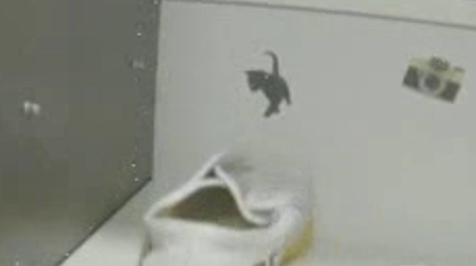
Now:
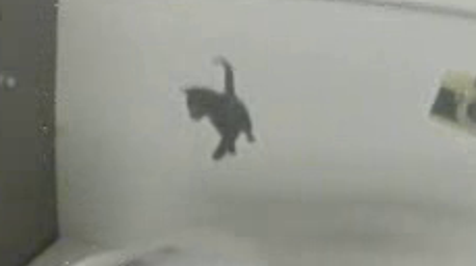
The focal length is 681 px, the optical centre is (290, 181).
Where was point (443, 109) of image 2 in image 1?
[410, 81]
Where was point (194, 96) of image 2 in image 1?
[252, 76]
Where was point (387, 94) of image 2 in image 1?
[374, 72]
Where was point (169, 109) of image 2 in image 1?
[236, 84]
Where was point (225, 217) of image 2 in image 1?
[271, 155]
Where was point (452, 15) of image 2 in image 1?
[413, 22]
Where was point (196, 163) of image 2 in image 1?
[253, 119]
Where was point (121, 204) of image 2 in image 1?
[200, 149]
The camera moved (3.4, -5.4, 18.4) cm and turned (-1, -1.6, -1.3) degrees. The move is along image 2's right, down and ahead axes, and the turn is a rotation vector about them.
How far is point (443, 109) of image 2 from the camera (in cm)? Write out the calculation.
Match in image 1: (410, 81)
Lens distortion: too large to triangulate
Estimated depth ≈ 31.2 cm
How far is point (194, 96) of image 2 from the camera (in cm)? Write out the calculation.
Match in image 1: (252, 76)
Lens distortion: too large to triangulate
Estimated depth ≈ 32.6 cm
